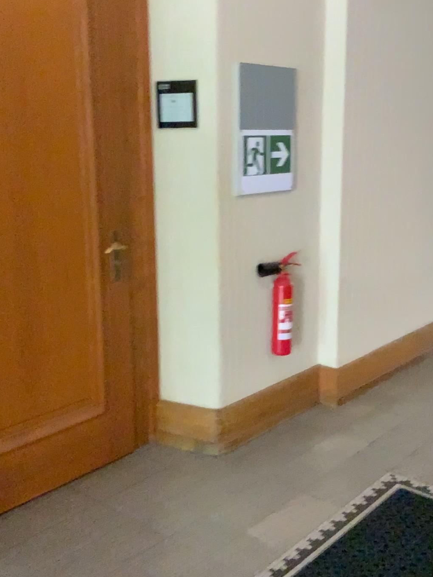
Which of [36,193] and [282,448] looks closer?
[36,193]

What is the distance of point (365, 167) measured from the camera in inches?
152

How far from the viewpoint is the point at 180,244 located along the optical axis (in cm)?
314

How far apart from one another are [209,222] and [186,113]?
1.61 feet

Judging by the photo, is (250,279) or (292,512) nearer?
(292,512)

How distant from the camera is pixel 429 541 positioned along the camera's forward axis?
2557mm

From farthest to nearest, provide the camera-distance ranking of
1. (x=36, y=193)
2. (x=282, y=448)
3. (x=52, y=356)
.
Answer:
1. (x=282, y=448)
2. (x=52, y=356)
3. (x=36, y=193)

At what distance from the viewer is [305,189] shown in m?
3.55

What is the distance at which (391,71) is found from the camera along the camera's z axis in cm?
396

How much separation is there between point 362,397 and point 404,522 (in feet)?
4.22

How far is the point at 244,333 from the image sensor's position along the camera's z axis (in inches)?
133

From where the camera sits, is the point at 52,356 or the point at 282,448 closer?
the point at 52,356

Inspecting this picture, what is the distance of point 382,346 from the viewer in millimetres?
4301

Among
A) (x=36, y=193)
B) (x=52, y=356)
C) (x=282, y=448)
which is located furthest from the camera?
(x=282, y=448)

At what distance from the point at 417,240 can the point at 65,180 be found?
8.47ft

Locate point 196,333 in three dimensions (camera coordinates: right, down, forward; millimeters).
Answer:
(-93, 212, 3226)

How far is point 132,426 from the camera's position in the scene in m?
3.39

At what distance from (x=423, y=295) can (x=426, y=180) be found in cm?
80

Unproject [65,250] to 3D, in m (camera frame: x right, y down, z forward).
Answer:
(-0.64, -0.16, 2.90)

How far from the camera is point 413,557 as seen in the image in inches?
97.0

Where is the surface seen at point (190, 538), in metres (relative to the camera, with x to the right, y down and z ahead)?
(-0.10, 0.94, 2.62)

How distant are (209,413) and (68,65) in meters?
1.69

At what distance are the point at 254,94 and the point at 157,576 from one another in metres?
2.11
